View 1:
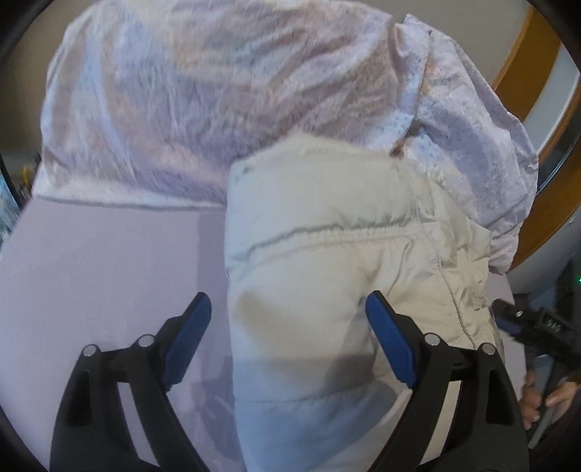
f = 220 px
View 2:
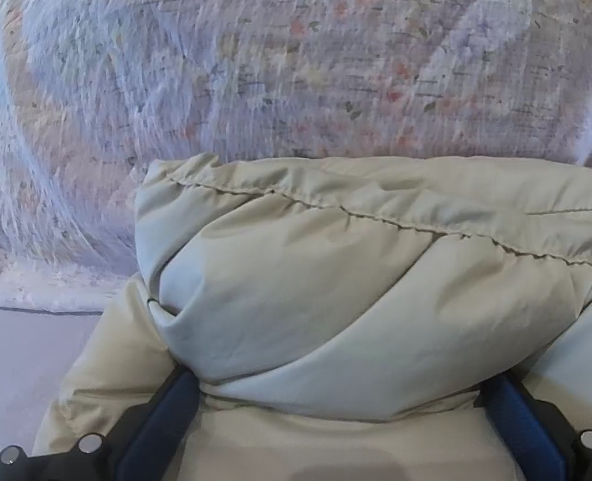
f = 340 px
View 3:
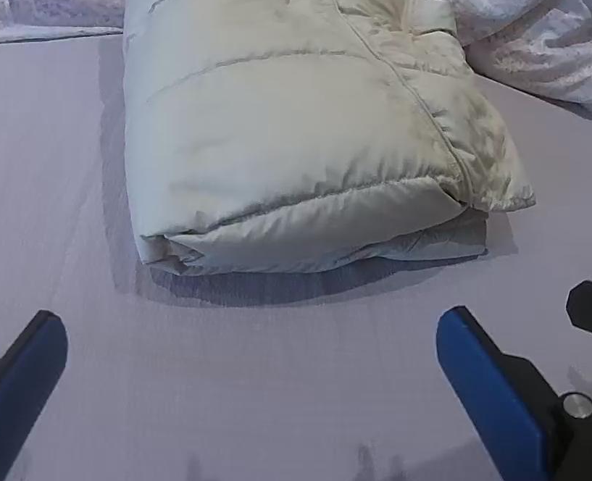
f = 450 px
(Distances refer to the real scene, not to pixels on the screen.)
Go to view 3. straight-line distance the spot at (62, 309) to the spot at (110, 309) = 0.030m
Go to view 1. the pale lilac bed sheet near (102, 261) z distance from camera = 0.185m
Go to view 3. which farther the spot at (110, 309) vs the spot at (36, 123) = the spot at (36, 123)
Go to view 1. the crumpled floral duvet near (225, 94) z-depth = 0.189m
